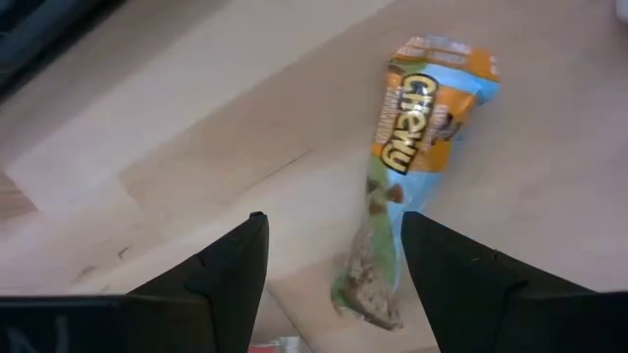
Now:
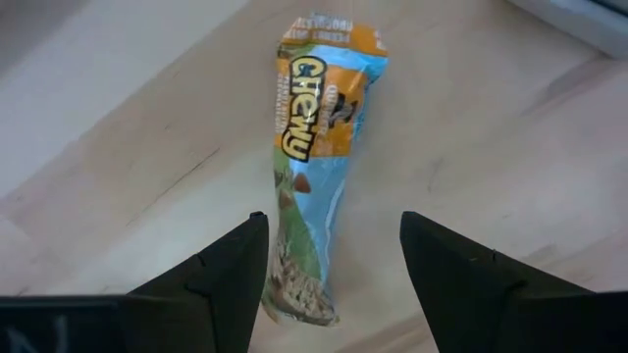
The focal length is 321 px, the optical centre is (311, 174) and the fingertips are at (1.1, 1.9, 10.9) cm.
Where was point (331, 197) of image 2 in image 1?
[417, 209]
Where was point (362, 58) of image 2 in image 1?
[475, 81]
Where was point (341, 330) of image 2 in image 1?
[402, 337]
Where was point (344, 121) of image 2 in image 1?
[445, 139]
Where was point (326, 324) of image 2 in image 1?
[390, 328]
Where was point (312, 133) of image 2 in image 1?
[415, 149]
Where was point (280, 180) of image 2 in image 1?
[373, 188]
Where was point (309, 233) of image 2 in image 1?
[393, 241]
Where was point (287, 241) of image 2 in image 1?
[371, 246]
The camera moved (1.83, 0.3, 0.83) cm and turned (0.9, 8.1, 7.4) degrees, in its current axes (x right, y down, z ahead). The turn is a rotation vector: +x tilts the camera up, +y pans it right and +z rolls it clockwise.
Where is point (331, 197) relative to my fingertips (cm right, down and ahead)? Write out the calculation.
Same point in image 1: (417, 209)
Lens distortion: small
With the camera's turn undone = (417, 209) rotated by (-0.9, -8.1, -7.4) degrees = (373, 202)
Shift in x = 373 - 331 = 42 px
Pixels from centre = 373 - 311 = 62 px
Depth = (focal length * move right - pixels from centre * move ahead) / shift = (321 * 1.83 - 62 * 0.83) / 42 = (587.43 - 51.46) / 42 = 535.97 / 42 = 12.8 cm
Right of the camera = (x - centre x) * depth / focal length = (331 - 311) * 12.8 / 321 = 0.8 cm
Down from the camera = (y - centre y) * depth / focal length = (197 - 174) * 12.8 / 321 = 0.9 cm
Offset = (right, down, depth) - fingertips = (0.8, 0.9, 12.8) - (1.1, 1.9, 10.9) = (-0.3, -1.0, 1.9) cm
Is that point where the fingertips would close? no
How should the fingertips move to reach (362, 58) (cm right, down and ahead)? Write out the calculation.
Same point in image 1: (475, 81)
Lens distortion: small
With the camera's turn undone = (475, 81) rotated by (-0.9, -8.1, -7.4) degrees = (409, 75)
Shift in x = 409 - 362 = 47 px
Pixels from centre = 409 - 311 = 98 px
Depth = (focal length * move right - pixels from centre * move ahead) / shift = (321 * 1.83 - 98 * 0.83) / 47 = (587.43 - 81.34) / 47 = 506.09 / 47 = 10.8 cm
Right of the camera = (x - centre x) * depth / focal length = (362 - 311) * 10.8 / 321 = 1.7 cm
Down from the camera = (y - centre y) * depth / focal length = (58 - 174) * 10.8 / 321 = -3.9 cm
Offset = (right, down, depth) - fingertips = (1.7, -3.9, 10.8) - (1.1, 1.9, 10.9) = (0.6, -5.8, -0.1) cm
Is that point where the fingertips would close? no
